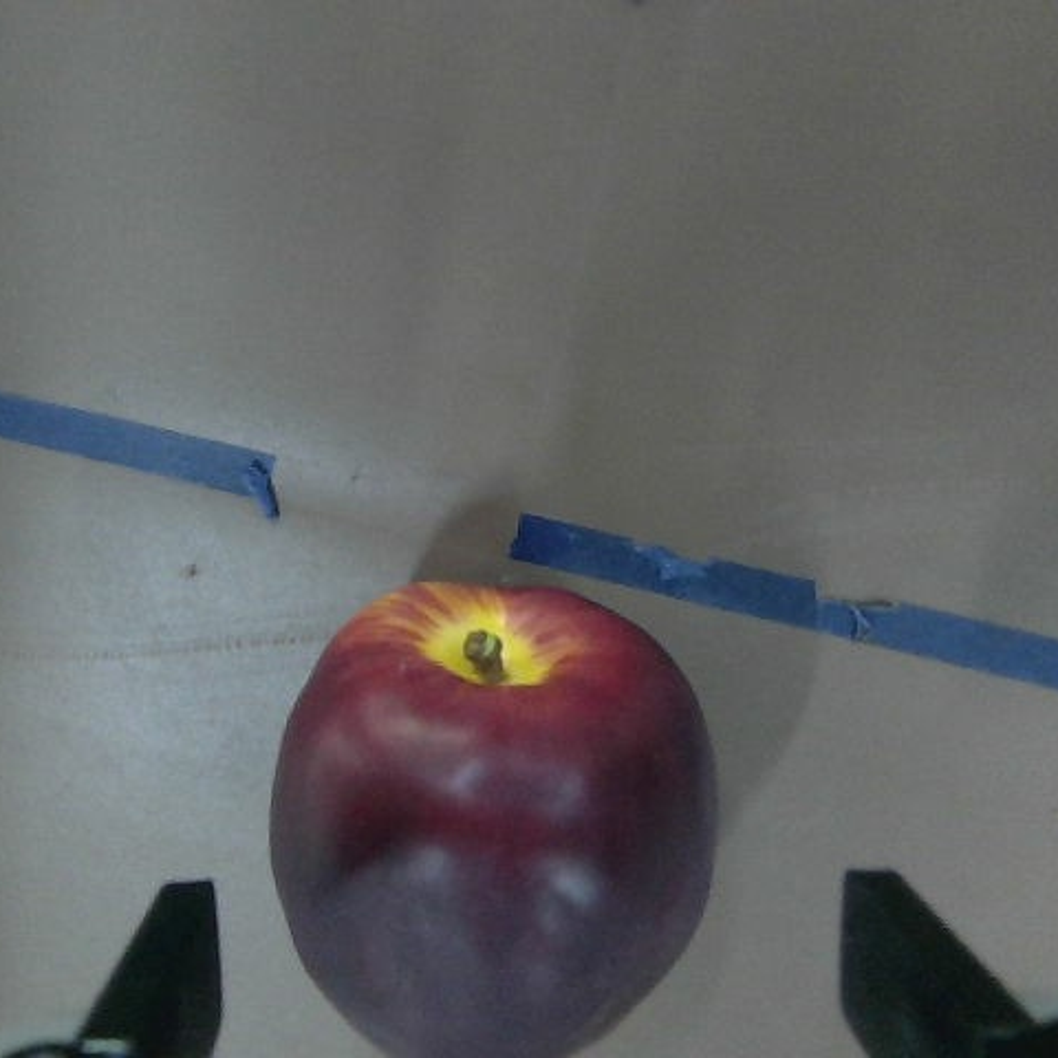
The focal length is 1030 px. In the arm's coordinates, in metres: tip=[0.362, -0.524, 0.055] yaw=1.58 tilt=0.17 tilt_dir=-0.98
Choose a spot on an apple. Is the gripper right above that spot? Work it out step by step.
Apple: pixel (494, 803)
Where the gripper would land: (523, 898)
Error right in the picture ≈ -0.003 m
Error up in the picture ≈ 0.019 m
Picture right, in the arm's axes = (cos(yaw), sin(yaw)) = (cos(1.58), sin(1.58)) = (-0.009, 1.000)
Picture up, in the arm's axes = (-sin(yaw), cos(yaw)) = (-1.000, -0.009)
Move = error right × picture right + error up × picture up = -0.003 × (-0.009, 1.000) + 0.019 × (-1.000, -0.009) = (-0.019, -0.003) m
Target = tip + move = (0.362, -0.524) + (-0.019, -0.003) = (0.343, -0.527) m
Length of the move = √((-0.019)² + (-0.003)²) = 0.019 m
Lined up (within 0.02 m)? 0.019 < 0.02, so yes
